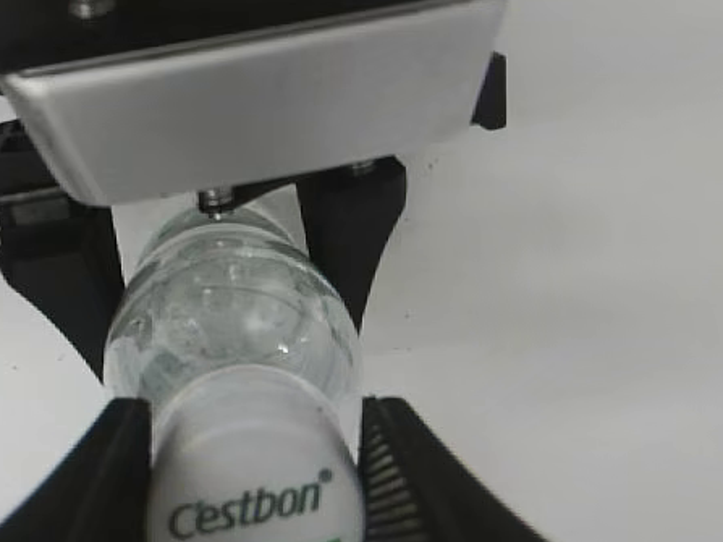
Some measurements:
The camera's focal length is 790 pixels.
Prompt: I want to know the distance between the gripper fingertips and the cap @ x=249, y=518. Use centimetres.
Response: Approximately 2.0cm.

